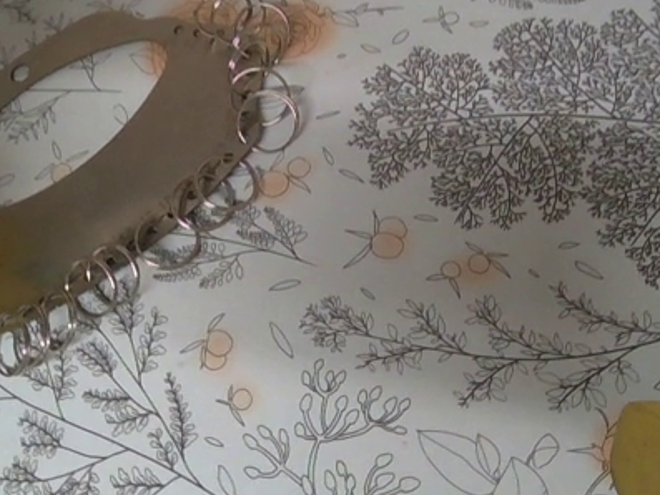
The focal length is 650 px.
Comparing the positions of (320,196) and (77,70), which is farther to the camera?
(77,70)

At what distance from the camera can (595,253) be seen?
21.3 cm

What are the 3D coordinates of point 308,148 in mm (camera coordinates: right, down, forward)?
(-8, -37, 240)

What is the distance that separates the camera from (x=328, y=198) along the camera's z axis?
0.233 meters

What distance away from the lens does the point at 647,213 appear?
8.42 inches

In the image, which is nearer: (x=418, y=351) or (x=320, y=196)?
(x=418, y=351)

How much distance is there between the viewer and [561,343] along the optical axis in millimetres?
207

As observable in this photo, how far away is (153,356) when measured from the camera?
0.226 meters

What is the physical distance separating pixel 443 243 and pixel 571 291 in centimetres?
4.2

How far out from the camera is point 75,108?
10.38 inches

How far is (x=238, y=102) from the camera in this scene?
24.9 centimetres

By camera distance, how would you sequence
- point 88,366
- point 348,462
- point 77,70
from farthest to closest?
point 77,70 > point 88,366 > point 348,462

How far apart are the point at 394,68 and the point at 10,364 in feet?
0.591

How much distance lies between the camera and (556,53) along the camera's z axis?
0.235 metres

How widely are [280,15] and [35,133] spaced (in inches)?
4.51

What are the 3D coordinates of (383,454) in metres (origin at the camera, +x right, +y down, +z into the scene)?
(0.016, 0.063, 0.205)

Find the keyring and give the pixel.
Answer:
(80, 208)

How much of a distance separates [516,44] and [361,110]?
0.062m
